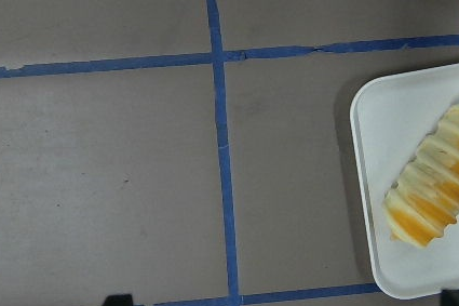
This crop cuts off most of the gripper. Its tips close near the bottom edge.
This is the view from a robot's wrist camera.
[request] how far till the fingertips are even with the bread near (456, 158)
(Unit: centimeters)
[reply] 28.2
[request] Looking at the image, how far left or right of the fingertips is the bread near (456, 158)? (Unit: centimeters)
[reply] 17.1 to the right
